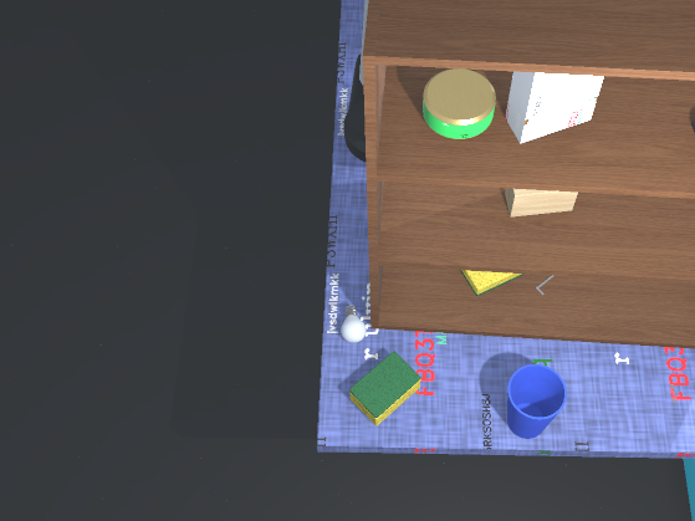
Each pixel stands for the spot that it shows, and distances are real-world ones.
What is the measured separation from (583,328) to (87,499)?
115.7cm

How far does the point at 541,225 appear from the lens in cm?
126.8

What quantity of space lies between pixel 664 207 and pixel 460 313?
344mm

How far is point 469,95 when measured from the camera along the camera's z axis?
42.61 inches

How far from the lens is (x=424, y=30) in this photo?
0.912 meters

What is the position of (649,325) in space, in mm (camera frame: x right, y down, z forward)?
(461, 99, 1409)

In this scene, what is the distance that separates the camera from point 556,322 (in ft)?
4.649

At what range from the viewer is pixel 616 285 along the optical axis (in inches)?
56.88

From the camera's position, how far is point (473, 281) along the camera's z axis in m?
1.430

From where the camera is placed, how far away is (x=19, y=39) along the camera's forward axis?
2.652 meters

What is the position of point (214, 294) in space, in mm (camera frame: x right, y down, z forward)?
(-316, 80, 2231)

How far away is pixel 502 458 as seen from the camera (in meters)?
2.010

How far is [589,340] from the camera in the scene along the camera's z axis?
1406 mm

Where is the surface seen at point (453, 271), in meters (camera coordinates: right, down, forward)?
(0.167, 0.018, 1.467)
